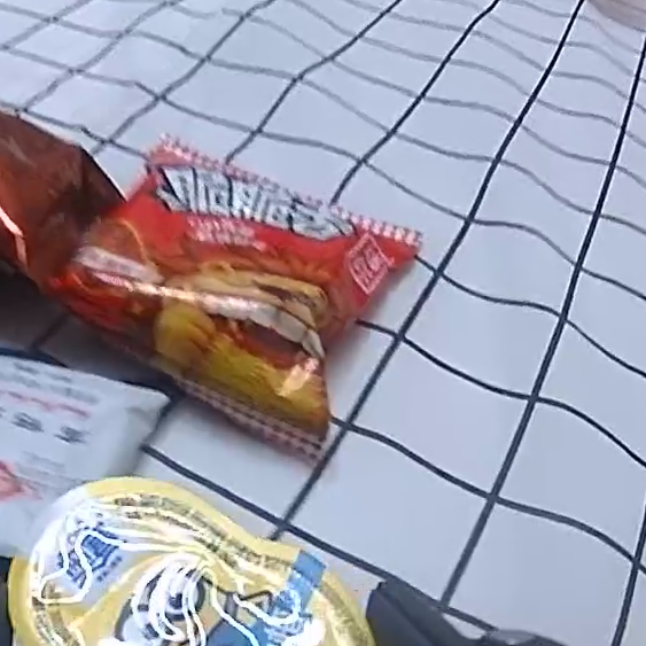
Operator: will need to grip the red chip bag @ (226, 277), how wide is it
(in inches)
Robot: 3.0 inches wide.
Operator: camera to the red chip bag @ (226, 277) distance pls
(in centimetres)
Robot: Around 23.7 centimetres.
